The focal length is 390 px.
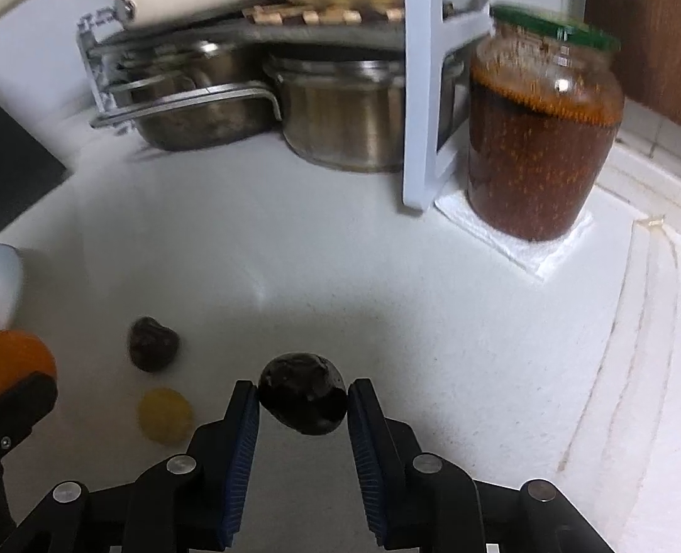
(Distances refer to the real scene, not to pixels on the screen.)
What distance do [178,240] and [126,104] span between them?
198mm

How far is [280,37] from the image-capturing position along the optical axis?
0.686ft

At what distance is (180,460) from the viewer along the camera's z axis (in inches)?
2.81

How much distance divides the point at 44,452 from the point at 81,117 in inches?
17.24

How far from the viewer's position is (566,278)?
0.732ft

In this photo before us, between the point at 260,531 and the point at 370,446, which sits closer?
the point at 370,446

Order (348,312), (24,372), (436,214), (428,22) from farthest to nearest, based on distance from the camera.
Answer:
(436,214) → (348,312) → (428,22) → (24,372)

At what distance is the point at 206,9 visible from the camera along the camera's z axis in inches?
10.53

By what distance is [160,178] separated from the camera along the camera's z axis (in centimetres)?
32.6

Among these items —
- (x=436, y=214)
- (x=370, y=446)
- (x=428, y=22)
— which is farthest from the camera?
(x=436, y=214)

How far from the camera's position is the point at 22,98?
322 millimetres

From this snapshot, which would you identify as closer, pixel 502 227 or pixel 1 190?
pixel 502 227

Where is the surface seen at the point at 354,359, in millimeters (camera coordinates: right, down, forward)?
(7, 41, 190)

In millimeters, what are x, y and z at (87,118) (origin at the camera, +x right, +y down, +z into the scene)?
(-329, -216, 404)

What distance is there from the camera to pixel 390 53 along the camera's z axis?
23.1 centimetres

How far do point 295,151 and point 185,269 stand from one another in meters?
0.160

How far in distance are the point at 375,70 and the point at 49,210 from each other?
33.3 cm

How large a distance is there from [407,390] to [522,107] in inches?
6.32

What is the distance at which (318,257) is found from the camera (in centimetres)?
24.1

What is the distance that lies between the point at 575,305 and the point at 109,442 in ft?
0.895

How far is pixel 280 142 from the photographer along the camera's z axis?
1.160ft

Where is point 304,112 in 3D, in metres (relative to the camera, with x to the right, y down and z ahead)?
(-0.026, -0.128, 0.284)

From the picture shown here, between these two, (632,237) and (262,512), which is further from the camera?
(632,237)
